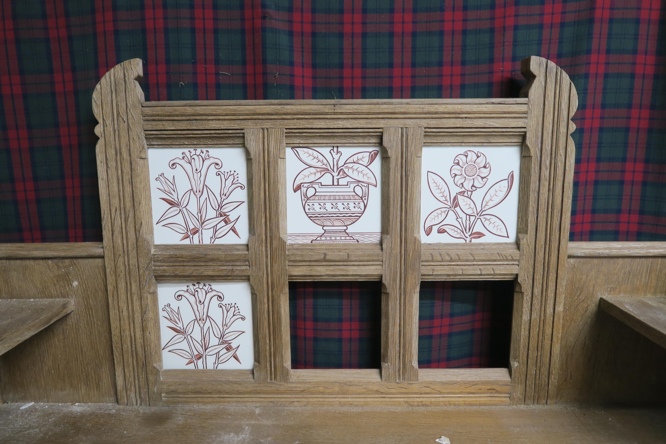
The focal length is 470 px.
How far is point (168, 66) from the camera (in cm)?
72.5
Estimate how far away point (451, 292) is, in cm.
77.2
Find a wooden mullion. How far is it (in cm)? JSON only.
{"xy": [410, 249], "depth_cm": 71.1}
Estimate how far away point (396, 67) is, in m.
0.73
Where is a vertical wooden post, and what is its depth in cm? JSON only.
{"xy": [543, 227], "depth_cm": 70.6}
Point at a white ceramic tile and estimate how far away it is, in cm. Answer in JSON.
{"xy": [200, 192], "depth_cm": 72.4}
